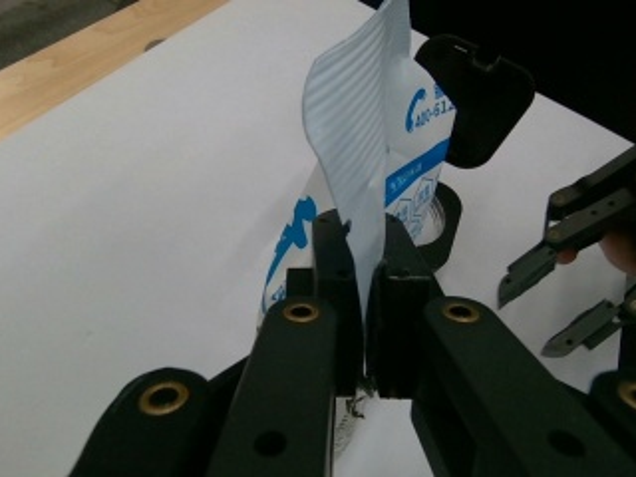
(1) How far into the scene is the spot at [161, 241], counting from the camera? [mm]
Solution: 312mm
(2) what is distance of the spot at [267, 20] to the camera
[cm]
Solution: 49.4cm
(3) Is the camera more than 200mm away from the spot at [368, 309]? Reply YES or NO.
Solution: NO
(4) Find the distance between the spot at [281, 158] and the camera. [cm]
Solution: 38.4cm
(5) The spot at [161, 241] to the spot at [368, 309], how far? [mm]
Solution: 256mm
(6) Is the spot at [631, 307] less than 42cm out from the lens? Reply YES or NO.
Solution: YES
